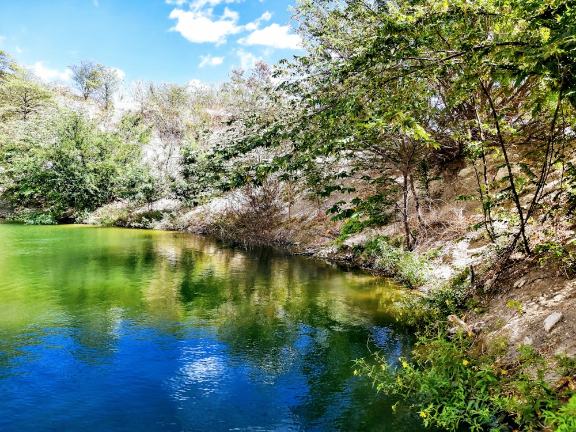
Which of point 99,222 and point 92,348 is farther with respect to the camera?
point 99,222

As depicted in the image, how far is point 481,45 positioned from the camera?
4605mm

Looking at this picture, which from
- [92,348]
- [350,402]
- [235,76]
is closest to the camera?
[350,402]

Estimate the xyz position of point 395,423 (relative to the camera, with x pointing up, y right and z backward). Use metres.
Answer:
(-2.55, 1.33, -4.45)

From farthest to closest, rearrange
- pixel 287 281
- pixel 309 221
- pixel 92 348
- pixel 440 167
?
pixel 309 221, pixel 440 167, pixel 287 281, pixel 92 348

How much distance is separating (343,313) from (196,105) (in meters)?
42.1

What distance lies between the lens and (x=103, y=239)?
21.5m

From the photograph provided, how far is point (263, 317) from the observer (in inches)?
327

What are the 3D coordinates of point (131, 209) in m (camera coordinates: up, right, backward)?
(0.54, -14.05, -32.44)

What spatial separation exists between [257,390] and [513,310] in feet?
13.8

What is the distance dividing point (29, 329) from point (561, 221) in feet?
34.0

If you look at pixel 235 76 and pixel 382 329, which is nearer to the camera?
pixel 382 329

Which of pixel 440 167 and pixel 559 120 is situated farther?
pixel 440 167

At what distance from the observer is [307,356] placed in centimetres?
632

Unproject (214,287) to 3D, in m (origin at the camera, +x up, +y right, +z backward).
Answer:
(-2.18, -2.25, -11.05)

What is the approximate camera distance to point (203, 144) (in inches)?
1250

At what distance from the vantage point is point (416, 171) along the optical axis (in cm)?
1278

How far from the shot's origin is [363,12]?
11.3 metres

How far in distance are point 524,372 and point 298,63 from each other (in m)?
14.4

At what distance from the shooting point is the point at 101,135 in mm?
34062

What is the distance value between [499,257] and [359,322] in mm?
3127

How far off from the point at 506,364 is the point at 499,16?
4596mm

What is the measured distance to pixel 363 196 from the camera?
18844 millimetres
